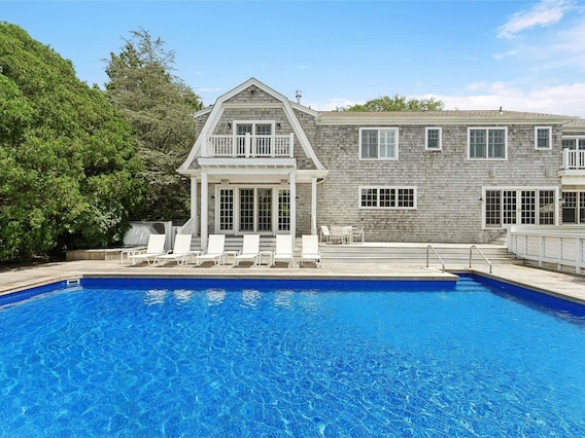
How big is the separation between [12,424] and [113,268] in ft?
27.7

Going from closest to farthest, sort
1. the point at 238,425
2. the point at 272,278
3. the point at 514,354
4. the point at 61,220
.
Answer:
1. the point at 238,425
2. the point at 514,354
3. the point at 272,278
4. the point at 61,220

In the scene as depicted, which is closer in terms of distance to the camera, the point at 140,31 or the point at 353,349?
the point at 353,349

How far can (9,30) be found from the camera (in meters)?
13.3

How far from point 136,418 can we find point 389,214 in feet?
51.5

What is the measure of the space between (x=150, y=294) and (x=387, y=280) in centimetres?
660

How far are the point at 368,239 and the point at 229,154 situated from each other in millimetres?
7690

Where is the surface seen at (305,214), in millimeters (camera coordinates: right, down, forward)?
(613, -224, 17920)

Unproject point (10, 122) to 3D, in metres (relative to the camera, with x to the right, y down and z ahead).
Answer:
(-8.04, -2.75, 10.75)

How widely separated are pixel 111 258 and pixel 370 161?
1225 centimetres

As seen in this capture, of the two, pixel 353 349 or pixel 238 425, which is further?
pixel 353 349

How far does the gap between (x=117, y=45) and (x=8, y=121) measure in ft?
90.7

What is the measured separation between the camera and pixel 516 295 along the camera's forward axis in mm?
9758

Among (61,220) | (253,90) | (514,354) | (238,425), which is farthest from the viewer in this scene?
(253,90)

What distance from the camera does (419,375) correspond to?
16.9 ft

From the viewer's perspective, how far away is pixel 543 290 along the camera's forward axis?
9015mm

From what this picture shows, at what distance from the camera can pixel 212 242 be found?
1396 cm

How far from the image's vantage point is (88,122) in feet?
51.3

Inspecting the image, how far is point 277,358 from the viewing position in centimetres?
575

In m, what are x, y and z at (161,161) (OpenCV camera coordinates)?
(-6.95, -3.03, 19.92)

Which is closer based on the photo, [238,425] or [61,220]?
[238,425]

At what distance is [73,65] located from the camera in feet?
53.5

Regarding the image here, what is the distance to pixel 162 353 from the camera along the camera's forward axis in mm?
5920
